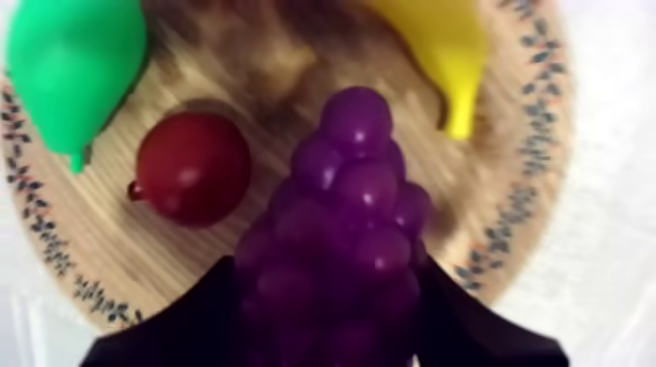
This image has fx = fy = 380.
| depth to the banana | 0.13 m |
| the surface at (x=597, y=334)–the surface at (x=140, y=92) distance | 0.32 m |
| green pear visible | YES |
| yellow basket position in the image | yellow basket not found |
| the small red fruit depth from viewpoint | 0.13 m |
